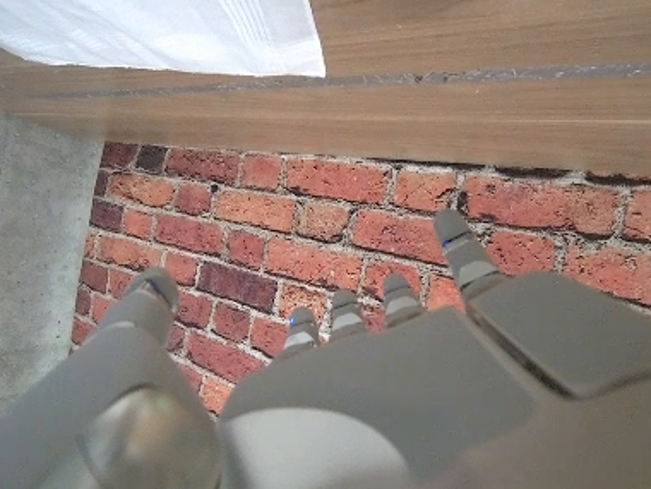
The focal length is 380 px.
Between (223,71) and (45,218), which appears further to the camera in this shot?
(45,218)

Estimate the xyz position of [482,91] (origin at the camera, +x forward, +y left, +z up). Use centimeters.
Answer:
(35.2, -13.5, 12.4)

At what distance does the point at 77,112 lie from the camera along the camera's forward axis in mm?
656

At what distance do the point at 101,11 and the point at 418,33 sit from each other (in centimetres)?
25.7

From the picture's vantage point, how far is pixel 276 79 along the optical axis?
390 millimetres

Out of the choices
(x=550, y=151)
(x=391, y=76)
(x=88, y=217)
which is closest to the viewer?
(x=391, y=76)

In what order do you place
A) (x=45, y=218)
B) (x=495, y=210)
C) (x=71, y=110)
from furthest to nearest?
(x=45, y=218) → (x=71, y=110) → (x=495, y=210)

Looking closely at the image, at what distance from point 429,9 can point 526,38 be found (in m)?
0.07

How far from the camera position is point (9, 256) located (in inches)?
31.34

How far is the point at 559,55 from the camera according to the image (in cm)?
28.5

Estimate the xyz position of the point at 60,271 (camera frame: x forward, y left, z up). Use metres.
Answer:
(0.915, 0.689, -0.065)

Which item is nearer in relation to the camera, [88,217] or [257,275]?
[257,275]

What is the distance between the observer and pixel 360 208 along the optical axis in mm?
634

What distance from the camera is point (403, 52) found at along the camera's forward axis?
307 millimetres

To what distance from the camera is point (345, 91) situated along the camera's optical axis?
0.40 metres

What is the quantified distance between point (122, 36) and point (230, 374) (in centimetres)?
54.5

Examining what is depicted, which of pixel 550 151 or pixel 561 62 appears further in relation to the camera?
pixel 550 151

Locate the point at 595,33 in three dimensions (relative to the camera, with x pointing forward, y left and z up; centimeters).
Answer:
(25.6, -16.5, 12.1)

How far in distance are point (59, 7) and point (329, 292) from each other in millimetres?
488

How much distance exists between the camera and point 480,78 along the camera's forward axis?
32.8cm

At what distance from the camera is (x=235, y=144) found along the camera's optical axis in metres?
0.70

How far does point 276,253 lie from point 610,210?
474 millimetres

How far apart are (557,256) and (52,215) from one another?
1.04m
